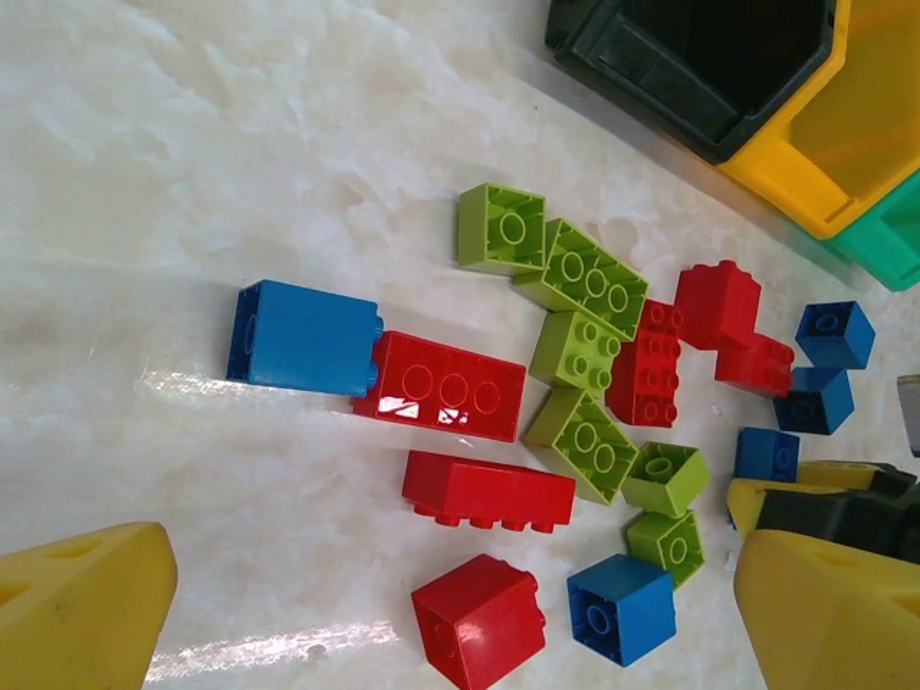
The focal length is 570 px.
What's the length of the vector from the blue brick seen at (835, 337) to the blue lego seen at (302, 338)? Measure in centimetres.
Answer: Looks like 36.6 cm.
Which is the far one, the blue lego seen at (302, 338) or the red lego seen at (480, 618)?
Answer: The red lego is deeper.
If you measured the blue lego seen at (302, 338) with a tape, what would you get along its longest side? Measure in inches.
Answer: around 1.9 in
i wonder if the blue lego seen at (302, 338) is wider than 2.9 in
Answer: No.
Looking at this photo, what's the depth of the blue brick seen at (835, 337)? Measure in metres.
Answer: Looks like 0.376 m.
